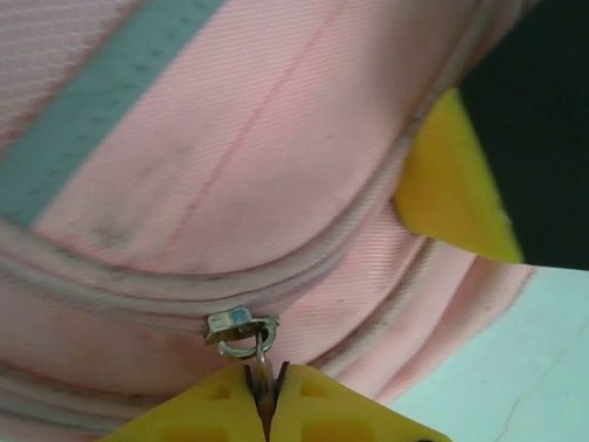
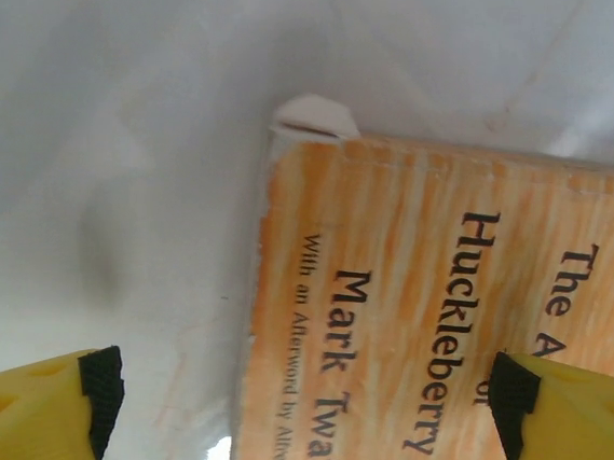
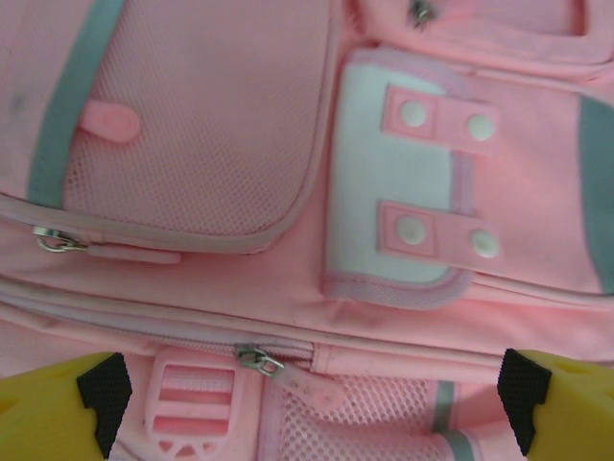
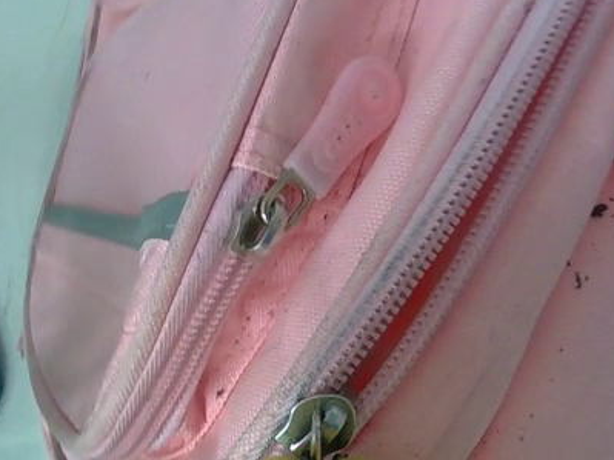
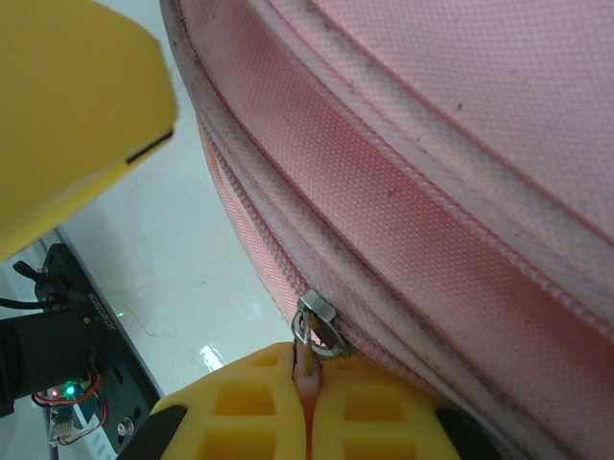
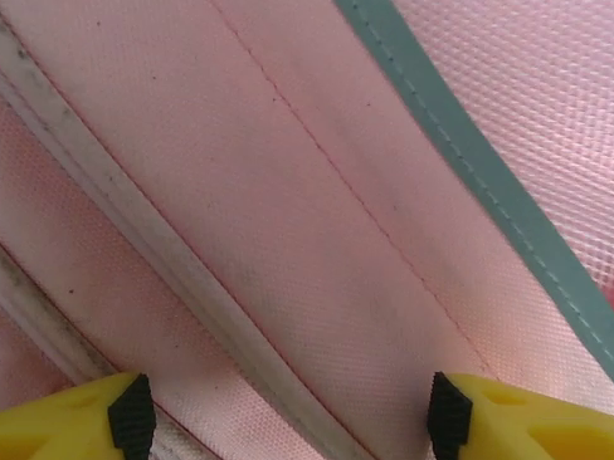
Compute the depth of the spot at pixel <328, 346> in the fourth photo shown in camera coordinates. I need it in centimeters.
9.9 cm
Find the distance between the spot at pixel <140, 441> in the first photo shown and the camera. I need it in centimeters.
6.3 cm
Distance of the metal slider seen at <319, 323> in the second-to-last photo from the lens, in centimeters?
7.3 cm
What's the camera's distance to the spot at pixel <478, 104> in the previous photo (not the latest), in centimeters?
5.9 cm
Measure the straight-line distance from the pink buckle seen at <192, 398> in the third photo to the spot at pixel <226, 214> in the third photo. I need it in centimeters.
6.7 cm
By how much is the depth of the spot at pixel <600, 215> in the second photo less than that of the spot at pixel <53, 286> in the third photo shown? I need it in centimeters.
4.1 cm
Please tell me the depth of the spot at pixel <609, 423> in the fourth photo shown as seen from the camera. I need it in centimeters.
13.7 cm
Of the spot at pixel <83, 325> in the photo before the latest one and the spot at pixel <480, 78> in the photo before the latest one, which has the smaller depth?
The spot at pixel <480, 78> in the photo before the latest one
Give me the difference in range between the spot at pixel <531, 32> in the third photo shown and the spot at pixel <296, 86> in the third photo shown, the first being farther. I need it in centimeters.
4.0 cm
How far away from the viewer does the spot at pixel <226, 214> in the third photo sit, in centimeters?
13.6 cm
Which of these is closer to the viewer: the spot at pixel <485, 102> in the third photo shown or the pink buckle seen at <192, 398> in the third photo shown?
The pink buckle seen at <192, 398> in the third photo shown
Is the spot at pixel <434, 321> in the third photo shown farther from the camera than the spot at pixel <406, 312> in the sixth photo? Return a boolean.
True
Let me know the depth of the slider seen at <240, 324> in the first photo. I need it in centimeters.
9.2 cm
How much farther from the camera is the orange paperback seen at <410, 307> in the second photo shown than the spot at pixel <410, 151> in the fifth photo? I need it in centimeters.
2.9 cm
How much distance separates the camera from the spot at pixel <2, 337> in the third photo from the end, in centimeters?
49.5 cm
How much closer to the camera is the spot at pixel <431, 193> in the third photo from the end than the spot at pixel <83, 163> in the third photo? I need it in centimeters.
2.6 cm
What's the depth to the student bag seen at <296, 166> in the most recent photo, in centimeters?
8.9 cm
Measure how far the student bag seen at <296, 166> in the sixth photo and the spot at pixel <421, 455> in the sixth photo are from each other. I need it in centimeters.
6.0 cm
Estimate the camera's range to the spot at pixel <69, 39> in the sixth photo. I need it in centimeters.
7.6 cm
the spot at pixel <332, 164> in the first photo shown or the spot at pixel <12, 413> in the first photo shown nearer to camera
The spot at pixel <12, 413> in the first photo shown
